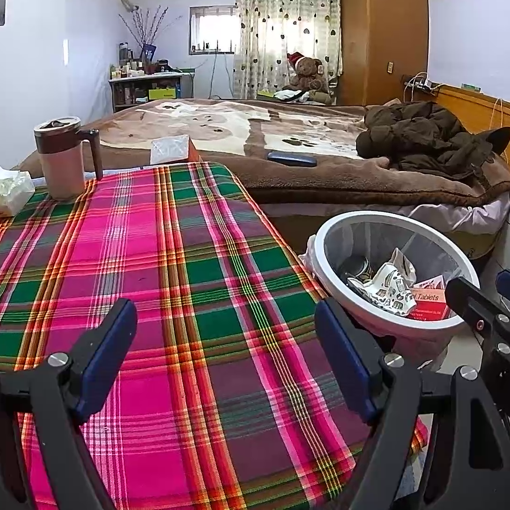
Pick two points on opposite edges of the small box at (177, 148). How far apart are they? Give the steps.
True span ≈ 9.9 cm
Edge pixels: (150, 151), (195, 147)
Apparent span = √((195 - 150)² + (151 - 147)²) = 45 px
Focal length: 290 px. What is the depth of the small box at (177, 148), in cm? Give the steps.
Distance from the camera = focal length × true span / apparent span = 290 × 9.9 / 45 = 63.8 cm
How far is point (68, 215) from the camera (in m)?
0.403
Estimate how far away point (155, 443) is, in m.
0.144
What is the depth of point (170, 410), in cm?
16.8
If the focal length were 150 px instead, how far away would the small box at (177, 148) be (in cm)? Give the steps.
Distance from the camera = focal length × true span / apparent span = 150 × 9.9 / 45 = 33.0 cm
